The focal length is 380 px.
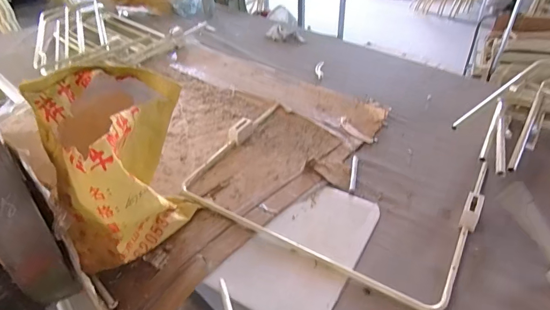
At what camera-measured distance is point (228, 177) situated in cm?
103.1

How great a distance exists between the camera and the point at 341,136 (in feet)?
3.886

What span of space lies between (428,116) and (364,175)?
39.5 cm

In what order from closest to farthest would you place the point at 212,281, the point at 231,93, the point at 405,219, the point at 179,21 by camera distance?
the point at 212,281
the point at 405,219
the point at 231,93
the point at 179,21

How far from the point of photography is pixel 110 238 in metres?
0.730

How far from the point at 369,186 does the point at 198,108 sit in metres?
0.683

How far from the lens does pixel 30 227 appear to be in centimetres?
60.3

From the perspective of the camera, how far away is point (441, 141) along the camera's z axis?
112.6cm

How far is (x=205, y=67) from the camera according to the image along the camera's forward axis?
5.411 feet

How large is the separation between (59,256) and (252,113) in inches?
31.26

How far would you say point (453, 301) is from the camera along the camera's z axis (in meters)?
0.728

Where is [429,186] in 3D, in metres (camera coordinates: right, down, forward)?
(0.397, 0.081, 0.973)

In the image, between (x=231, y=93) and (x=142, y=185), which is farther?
(x=231, y=93)

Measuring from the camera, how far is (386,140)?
119.0cm

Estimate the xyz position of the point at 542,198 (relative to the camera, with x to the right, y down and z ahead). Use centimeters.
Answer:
(72.1, 11.8, 102.0)

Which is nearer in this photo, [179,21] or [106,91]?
[106,91]

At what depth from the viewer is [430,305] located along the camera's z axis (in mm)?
714

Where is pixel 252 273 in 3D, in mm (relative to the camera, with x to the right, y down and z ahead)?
(-48, 249, 792)

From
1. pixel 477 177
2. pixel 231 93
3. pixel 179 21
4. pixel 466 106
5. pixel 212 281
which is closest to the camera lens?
pixel 212 281

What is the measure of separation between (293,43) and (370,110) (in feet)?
2.288

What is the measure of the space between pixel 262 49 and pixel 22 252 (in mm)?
1389

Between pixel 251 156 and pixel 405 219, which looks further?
pixel 251 156

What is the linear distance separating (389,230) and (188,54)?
4.338 feet
